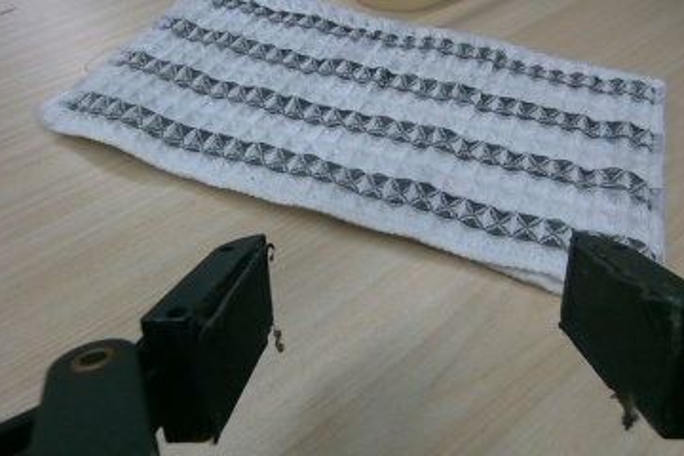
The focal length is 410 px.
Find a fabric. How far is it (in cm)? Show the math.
Position in the image: (468, 143)
Opposite edges: (106, 63), (660, 199)
Size in pixels = √((660 - 106)² + (199 - 63)²) = 570 px
True size ≈ 27.5 cm
Depth = focal length × true size / size in pixels = 410 × 27.5 / 570 = 19.8 cm
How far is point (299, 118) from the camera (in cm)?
19.1
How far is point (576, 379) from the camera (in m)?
0.13
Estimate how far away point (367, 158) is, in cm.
17.7
